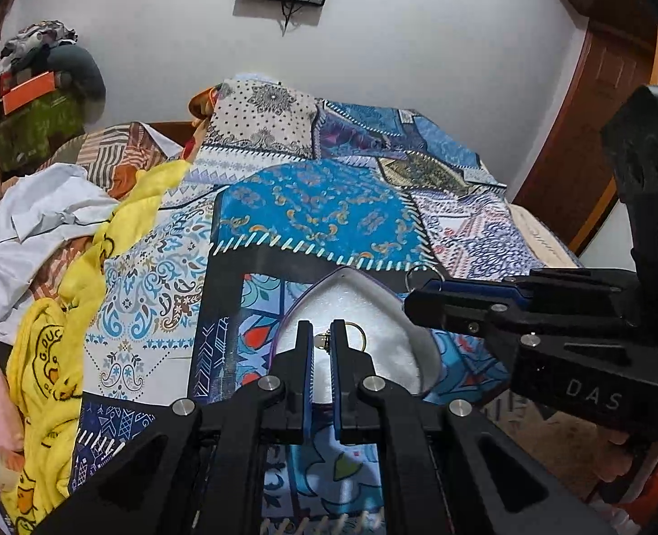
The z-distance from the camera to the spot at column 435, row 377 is 0.14 m.
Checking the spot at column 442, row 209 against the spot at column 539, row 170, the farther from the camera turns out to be the spot at column 539, row 170.
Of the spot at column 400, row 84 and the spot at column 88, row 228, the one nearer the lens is the spot at column 88, row 228.
